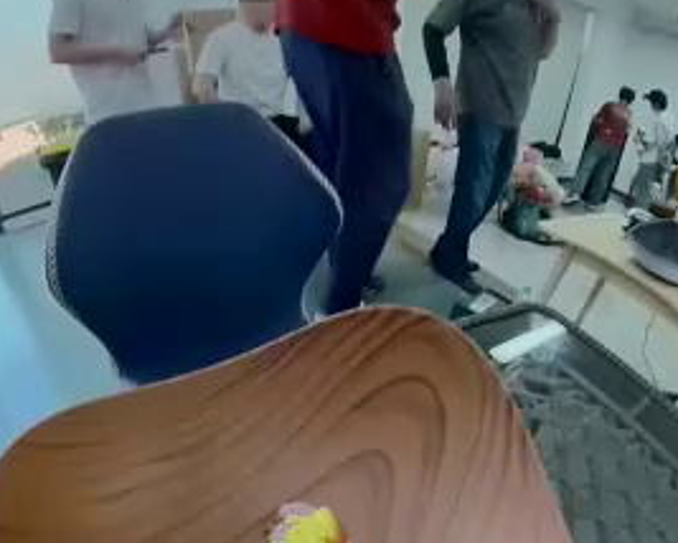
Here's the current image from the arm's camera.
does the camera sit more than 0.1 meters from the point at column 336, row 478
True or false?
True.
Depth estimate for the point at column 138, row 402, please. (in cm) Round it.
17 centimeters.
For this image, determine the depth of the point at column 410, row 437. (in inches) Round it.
8 inches.
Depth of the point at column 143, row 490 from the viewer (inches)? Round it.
6 inches.
